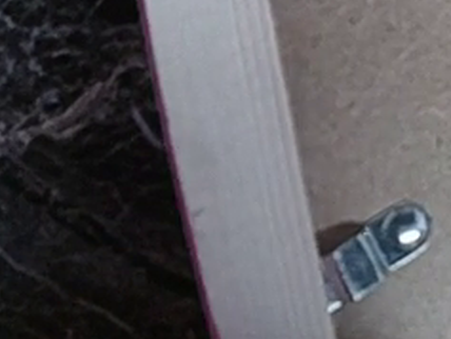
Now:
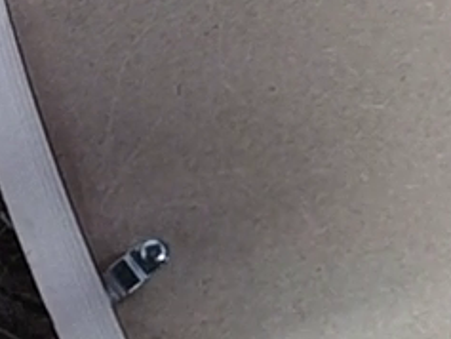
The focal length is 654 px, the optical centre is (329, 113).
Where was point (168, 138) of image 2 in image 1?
out of view
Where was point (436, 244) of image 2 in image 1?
out of view
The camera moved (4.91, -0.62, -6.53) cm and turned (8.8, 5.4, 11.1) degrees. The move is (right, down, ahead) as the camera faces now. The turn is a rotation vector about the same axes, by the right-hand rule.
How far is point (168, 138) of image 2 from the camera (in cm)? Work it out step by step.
Match in image 1: out of view, so can't triangulate
Depth by eye ≈ 15.7 cm
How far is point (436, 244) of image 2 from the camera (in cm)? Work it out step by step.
Match in image 1: out of view, so can't triangulate
Depth by eye ≈ 18.1 cm
